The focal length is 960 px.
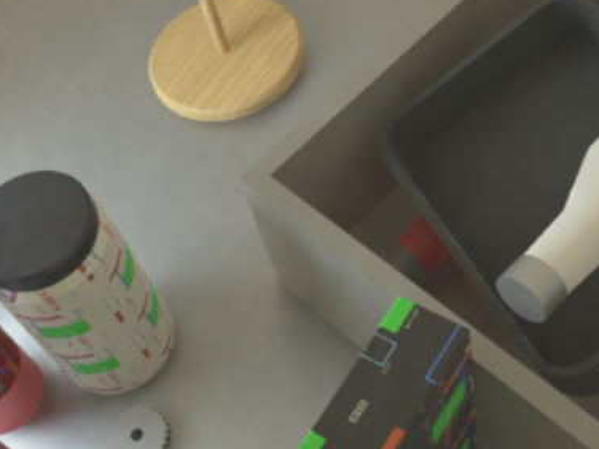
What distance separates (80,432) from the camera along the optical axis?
61.5 cm

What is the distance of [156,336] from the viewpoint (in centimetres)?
60.6

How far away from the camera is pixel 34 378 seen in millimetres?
622

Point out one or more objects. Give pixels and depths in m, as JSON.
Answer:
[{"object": "jar", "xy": [70, 281], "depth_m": 0.514}, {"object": "gear", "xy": [140, 448], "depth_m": 0.591}, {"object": "box", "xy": [392, 443], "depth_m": 0.402}]

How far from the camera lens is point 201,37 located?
76.9 cm

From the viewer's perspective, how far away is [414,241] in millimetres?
593

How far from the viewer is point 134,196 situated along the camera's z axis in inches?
28.04

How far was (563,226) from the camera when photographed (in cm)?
48.2

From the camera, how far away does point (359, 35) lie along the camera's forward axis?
0.759 meters
